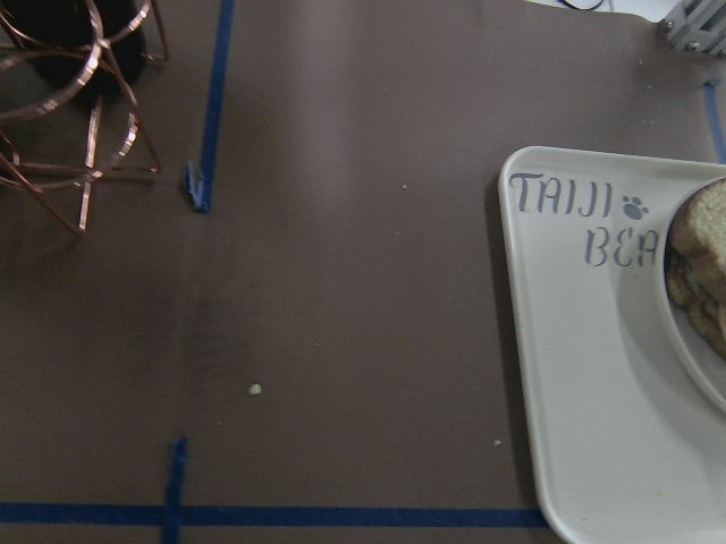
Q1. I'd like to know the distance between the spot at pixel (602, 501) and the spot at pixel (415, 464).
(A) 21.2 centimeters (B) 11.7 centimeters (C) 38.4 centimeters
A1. (B) 11.7 centimeters

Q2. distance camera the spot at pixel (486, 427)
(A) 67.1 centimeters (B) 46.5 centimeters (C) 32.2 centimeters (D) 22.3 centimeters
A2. (C) 32.2 centimeters

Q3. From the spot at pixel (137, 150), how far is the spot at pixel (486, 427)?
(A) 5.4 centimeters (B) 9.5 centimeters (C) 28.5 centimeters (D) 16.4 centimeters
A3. (C) 28.5 centimeters

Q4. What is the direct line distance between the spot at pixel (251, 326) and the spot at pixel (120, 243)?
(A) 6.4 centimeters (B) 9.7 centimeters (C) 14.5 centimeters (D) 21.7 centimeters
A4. (B) 9.7 centimeters

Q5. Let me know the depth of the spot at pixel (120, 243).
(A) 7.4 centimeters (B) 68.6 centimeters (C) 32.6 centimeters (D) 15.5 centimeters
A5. (C) 32.6 centimeters

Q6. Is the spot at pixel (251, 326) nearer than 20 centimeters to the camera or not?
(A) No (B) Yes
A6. (A) No

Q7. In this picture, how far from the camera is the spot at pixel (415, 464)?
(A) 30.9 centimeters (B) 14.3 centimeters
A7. (A) 30.9 centimeters

